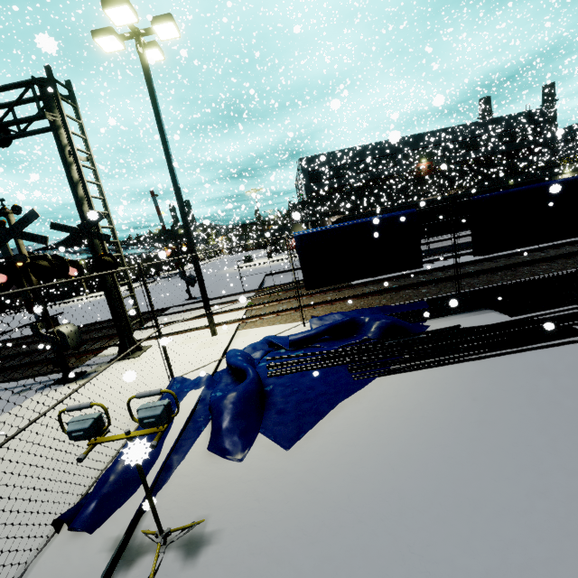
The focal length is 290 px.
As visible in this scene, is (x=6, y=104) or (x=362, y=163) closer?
(x=6, y=104)

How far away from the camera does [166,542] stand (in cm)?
329

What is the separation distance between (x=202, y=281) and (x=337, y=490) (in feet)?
26.1

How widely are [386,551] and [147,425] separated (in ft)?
8.64

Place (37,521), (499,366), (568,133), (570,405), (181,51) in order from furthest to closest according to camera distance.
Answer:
(568,133) → (181,51) → (499,366) → (570,405) → (37,521)

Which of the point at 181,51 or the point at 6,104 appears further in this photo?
the point at 6,104

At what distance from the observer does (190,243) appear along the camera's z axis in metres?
9.84

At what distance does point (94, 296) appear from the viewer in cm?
4072

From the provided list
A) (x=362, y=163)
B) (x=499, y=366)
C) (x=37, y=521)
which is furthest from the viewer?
(x=362, y=163)

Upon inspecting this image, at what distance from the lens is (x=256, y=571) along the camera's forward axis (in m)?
2.86

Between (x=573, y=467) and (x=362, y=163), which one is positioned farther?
(x=362, y=163)

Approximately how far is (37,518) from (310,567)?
3.74 metres

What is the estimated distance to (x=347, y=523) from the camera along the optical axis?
3141mm

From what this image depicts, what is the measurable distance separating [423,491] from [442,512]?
279 millimetres

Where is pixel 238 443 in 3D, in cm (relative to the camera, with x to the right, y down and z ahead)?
(-80, 247, 462)

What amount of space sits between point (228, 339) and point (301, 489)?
6.54 meters

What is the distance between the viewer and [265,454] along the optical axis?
4.39 metres

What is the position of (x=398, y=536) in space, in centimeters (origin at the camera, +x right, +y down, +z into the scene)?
(110, 249, 291)

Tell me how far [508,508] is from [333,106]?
19.5 ft

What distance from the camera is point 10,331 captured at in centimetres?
2319

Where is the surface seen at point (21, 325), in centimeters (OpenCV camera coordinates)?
(-2243, 306, 2420)

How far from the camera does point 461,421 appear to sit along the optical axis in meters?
4.27

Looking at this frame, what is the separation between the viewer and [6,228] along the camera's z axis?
7996 mm
